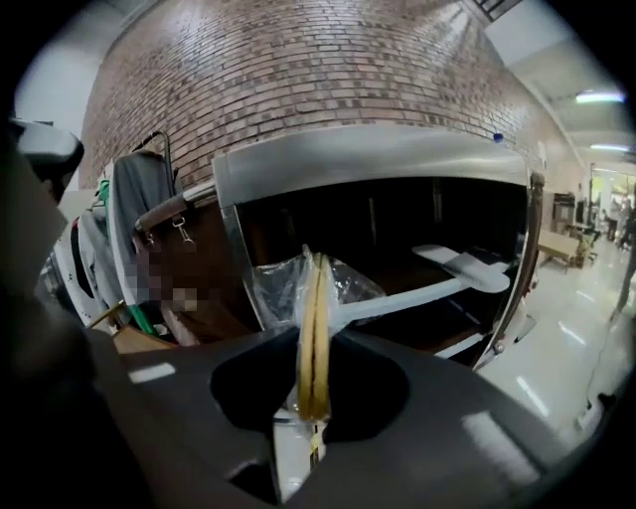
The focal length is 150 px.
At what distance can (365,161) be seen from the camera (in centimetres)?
17.9

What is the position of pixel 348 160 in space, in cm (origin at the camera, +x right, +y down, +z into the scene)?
(3.9, -12.5, 17.9)

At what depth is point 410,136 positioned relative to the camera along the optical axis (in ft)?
0.542

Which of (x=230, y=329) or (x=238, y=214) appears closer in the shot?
(x=238, y=214)

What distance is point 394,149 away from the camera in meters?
0.173

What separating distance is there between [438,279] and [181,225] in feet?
1.890

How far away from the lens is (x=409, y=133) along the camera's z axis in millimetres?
164

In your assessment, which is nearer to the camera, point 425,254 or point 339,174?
point 339,174

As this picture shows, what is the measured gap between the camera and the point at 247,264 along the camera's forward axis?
22.5 centimetres

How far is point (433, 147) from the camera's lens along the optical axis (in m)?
0.168

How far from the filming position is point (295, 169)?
0.183m

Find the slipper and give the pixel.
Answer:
[467, 266]

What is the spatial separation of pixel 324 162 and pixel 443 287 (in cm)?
35.6

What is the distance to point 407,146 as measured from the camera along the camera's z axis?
0.171m

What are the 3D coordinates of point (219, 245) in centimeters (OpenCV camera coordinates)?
(-18.2, -1.7, 24.4)

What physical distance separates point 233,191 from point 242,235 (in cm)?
6.7

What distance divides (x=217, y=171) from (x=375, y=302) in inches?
14.38

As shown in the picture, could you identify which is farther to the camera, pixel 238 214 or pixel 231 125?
pixel 231 125
